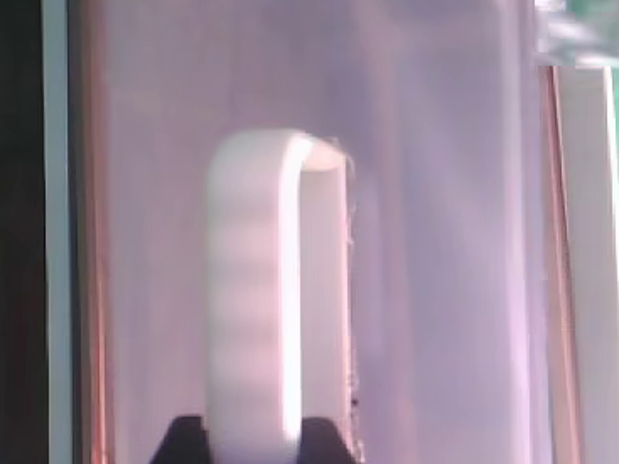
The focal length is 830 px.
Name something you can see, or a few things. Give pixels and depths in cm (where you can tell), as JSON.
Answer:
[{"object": "handle", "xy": [269, 289], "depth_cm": 10.3}, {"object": "open drawer", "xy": [302, 53]}]

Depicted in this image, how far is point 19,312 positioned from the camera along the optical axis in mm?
301

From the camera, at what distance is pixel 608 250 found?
262 mm

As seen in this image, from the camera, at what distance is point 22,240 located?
30.5 cm

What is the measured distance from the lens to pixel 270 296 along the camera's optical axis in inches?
4.04

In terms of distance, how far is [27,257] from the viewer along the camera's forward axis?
30.4 cm

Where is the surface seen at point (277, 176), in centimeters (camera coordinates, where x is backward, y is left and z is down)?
(-10.5, 0.4, -0.7)

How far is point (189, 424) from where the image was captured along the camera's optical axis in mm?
108

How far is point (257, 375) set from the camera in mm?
101

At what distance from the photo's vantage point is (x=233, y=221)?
0.103 meters
